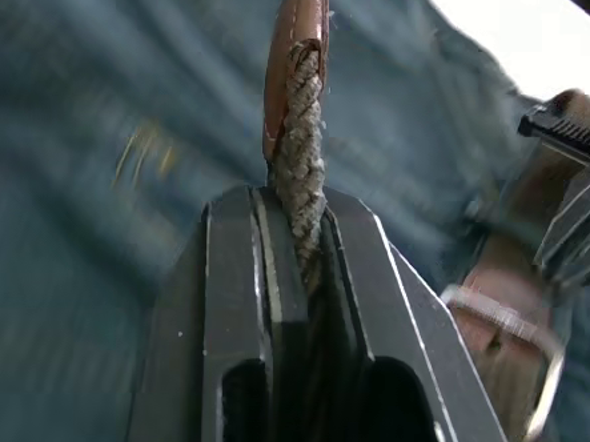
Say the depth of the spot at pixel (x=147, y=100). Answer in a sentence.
The spot at pixel (x=147, y=100) appears at a camera distance of 18.2 cm.
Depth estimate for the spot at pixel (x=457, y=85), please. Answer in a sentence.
The distance from the camera to the spot at pixel (x=457, y=85) is 32.8 cm.
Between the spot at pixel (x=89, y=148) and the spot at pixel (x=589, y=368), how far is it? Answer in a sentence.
The distance of the spot at pixel (x=589, y=368) from the spot at pixel (x=89, y=148) is about 22.6 cm.
